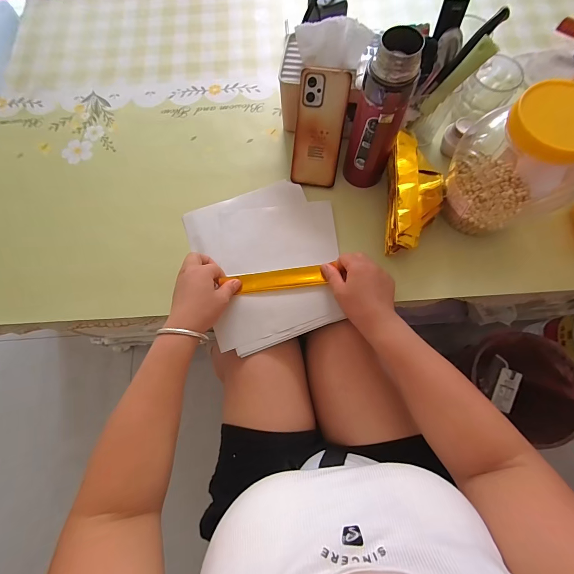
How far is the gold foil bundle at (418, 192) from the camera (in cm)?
47.7
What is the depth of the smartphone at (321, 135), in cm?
48.4
